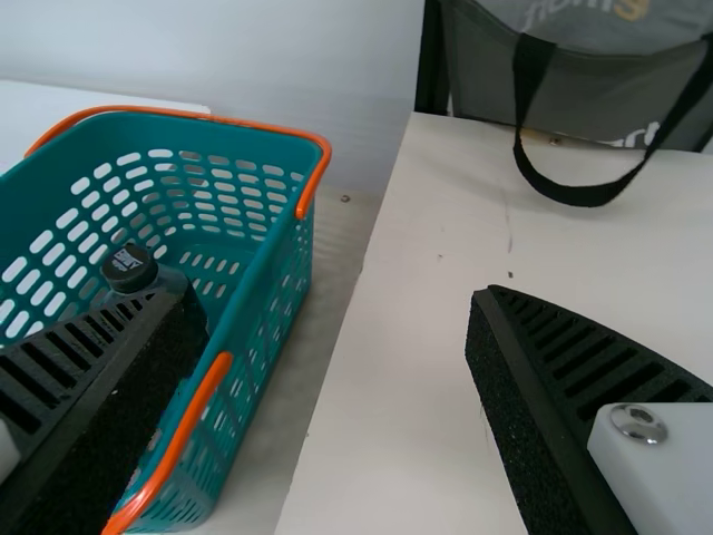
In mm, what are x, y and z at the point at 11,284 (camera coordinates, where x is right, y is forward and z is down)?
(-306, 382, 21)

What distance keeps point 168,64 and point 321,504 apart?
0.769m

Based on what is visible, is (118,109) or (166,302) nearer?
(166,302)

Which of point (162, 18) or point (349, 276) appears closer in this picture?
point (349, 276)

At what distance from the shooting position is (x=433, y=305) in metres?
0.359

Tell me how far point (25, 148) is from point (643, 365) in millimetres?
894

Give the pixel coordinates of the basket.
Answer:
(283, 269)

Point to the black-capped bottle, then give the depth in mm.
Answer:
[129,269], 352 mm

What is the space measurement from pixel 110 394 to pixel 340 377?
25.3 cm

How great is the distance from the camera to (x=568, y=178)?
0.454 meters

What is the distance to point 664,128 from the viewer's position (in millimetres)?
305

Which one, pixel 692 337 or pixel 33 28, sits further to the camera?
pixel 33 28

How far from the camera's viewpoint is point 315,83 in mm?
723

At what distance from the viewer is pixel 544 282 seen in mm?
373

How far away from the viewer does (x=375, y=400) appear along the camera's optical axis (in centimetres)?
31.1

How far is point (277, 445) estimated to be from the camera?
424mm

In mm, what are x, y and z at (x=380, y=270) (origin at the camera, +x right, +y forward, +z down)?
(21, 383, 8)

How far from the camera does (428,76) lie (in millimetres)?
496

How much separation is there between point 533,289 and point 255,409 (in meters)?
0.294
